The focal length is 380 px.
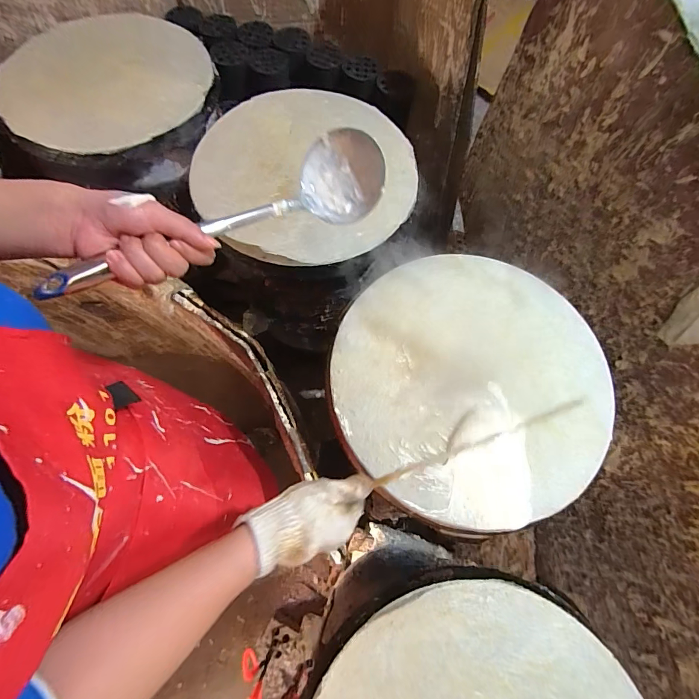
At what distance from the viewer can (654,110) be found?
2.173 feet

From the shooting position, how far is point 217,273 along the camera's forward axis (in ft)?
3.449

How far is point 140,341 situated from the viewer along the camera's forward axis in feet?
4.105

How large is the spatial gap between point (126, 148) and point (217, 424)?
20.48 inches

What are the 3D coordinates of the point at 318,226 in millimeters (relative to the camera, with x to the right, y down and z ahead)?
(-50, -198, 611)

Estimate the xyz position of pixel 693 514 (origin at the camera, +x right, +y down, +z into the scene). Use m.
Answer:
(0.502, 0.242, 0.554)

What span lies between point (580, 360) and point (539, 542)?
60.7 centimetres

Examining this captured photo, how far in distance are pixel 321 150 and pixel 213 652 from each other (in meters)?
1.361

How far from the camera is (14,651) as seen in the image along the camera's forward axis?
0.705ft

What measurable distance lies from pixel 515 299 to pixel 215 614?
1.756ft

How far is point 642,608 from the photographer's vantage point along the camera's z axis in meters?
0.632

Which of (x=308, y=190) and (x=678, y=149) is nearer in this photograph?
(x=308, y=190)

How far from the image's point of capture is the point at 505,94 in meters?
1.211

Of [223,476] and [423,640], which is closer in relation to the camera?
[423,640]

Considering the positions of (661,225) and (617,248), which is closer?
(661,225)

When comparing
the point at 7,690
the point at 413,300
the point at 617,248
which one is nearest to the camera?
the point at 7,690

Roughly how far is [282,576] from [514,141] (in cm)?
153.5

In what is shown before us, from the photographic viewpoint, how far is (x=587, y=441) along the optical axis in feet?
1.615

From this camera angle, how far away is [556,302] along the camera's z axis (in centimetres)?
57.4

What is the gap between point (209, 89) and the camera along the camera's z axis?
2.375ft

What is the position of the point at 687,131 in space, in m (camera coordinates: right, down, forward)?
(0.530, -0.342, 0.594)

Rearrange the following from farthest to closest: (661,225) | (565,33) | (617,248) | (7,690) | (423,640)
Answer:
(565,33), (617,248), (661,225), (423,640), (7,690)

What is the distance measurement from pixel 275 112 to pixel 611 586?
106.5cm
